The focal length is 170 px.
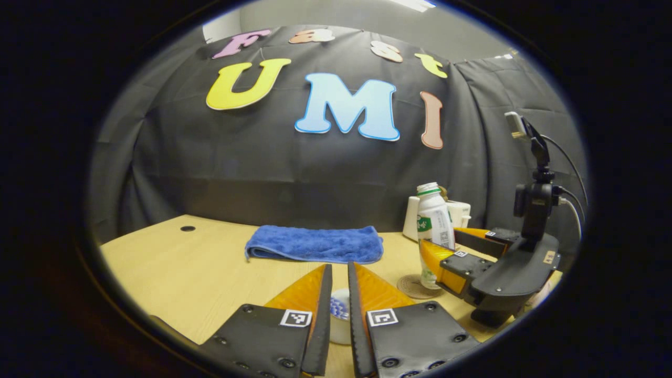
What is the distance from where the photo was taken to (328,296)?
8.4 centimetres

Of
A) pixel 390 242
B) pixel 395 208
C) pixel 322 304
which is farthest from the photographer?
pixel 395 208

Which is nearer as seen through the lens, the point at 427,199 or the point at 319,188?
the point at 427,199

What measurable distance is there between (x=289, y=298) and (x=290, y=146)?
1.818ft

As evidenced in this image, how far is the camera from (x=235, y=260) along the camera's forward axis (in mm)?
301

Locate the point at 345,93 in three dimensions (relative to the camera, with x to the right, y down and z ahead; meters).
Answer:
(0.037, -0.447, 0.567)

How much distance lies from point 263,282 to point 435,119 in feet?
3.012

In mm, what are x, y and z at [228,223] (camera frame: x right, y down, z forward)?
(-418, 143, 540)

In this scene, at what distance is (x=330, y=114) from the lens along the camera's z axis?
0.565 m

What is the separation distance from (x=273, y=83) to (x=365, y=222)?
0.732m

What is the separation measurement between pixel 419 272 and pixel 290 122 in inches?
25.91

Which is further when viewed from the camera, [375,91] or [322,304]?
[375,91]

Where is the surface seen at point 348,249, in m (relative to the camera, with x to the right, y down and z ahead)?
(0.032, 0.169, 0.397)

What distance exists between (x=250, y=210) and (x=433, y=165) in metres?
0.779

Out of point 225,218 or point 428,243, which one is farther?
point 225,218

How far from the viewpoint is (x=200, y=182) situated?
491 mm

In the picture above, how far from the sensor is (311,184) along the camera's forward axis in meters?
0.571

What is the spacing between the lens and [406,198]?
0.629 m

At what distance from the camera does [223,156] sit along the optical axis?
0.505 meters

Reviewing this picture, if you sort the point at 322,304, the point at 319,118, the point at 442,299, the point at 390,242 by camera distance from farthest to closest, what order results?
the point at 319,118, the point at 390,242, the point at 442,299, the point at 322,304

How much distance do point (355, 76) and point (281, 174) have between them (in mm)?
588

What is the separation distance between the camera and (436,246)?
185mm

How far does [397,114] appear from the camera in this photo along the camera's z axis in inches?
23.21
